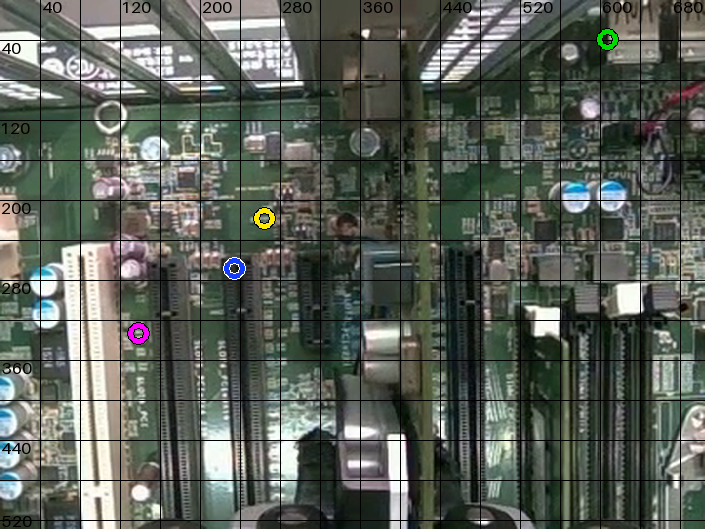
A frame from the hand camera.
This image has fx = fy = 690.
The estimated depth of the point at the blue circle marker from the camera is 0.189 metres.
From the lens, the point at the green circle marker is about 0.175 metres away.
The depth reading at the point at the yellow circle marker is 0.193 metres.
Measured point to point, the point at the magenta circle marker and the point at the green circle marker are 0.148 metres apart.
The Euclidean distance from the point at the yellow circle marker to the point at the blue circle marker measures 0.016 metres.
